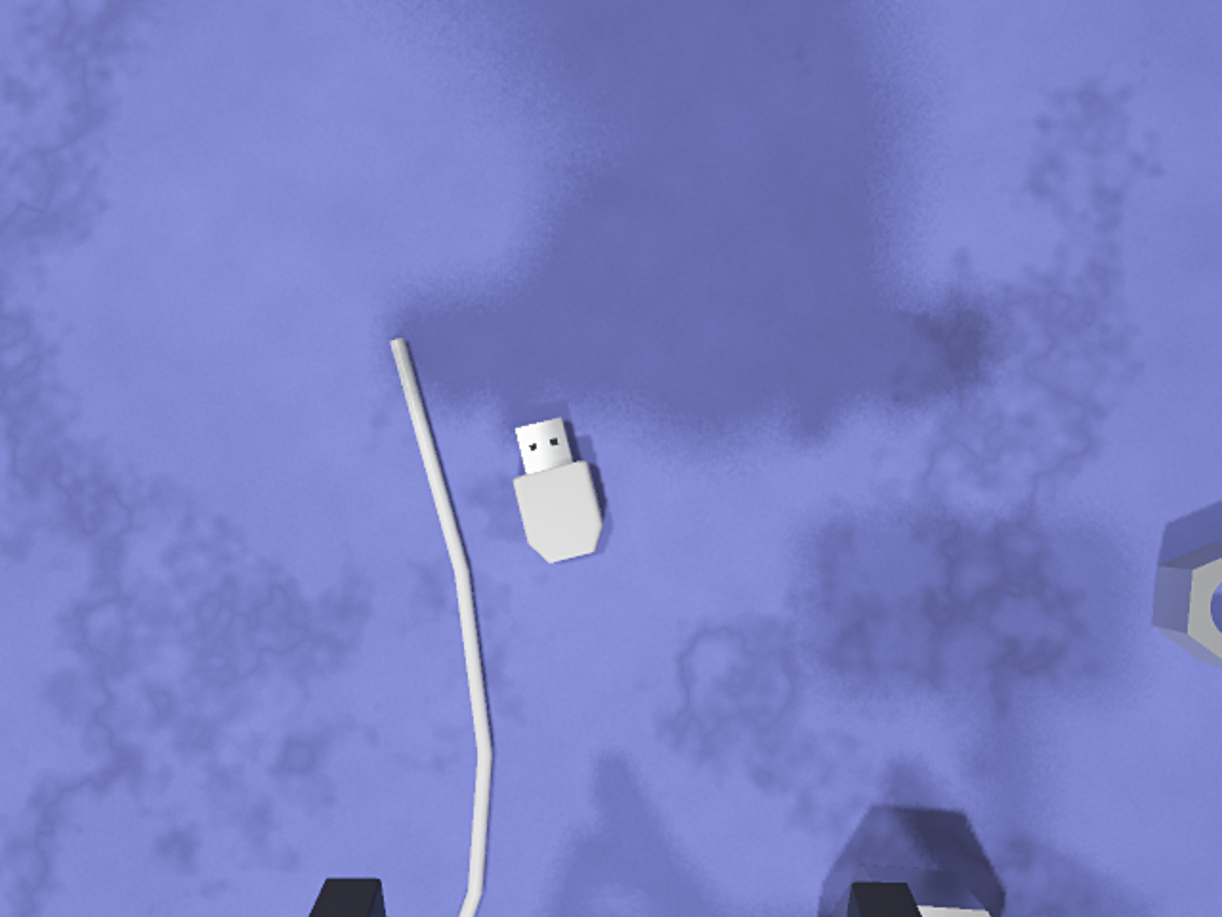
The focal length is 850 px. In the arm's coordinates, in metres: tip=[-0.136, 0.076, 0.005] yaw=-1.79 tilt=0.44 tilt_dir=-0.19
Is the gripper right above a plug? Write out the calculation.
Plug: pixel (556, 493)
Spot straight below the gripper: (623, 721)
Offset right in the image ≈ -0.016 m
Offset up in the image ≈ 0.057 m
Image right, in the arm's axes = (cos(yaw), sin(yaw)) = (cos(-1.79), sin(-1.79)) = (-0.217, -0.976)
Image up, in the arm's axes = (-sin(yaw), cos(yaw)) = (0.976, -0.217)
Move = offset right × image right + offset up × image up = -0.016 × (-0.217, -0.976) + 0.057 × (0.976, -0.217) = (0.059, 0.003) m
Target = tip + move = (-0.136, 0.076) + (0.059, 0.003) = (-0.077, 0.079) m
Length of the move = √(0.059² + 0.003²) = 0.059 m
Lined up (within 0.02 m)? 0.059 ≥ 0.02, so no
